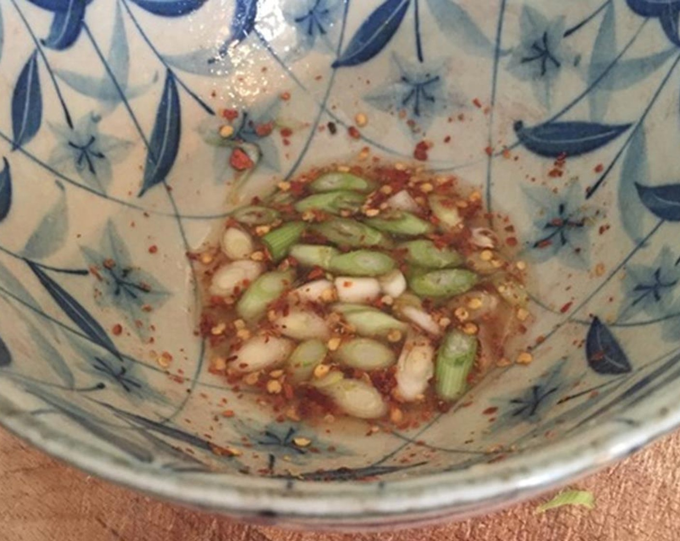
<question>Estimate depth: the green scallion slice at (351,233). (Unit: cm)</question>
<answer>29.3 centimeters.</answer>
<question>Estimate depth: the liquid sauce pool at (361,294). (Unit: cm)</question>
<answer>28.3 centimeters.</answer>
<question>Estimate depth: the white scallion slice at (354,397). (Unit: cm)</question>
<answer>27.0 centimeters.</answer>
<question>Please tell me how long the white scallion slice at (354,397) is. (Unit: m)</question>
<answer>0.014 meters.</answer>
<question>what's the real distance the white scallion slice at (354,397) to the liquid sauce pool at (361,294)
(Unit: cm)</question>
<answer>2.4 centimeters.</answer>
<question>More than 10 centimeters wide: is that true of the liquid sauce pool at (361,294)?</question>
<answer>No.</answer>
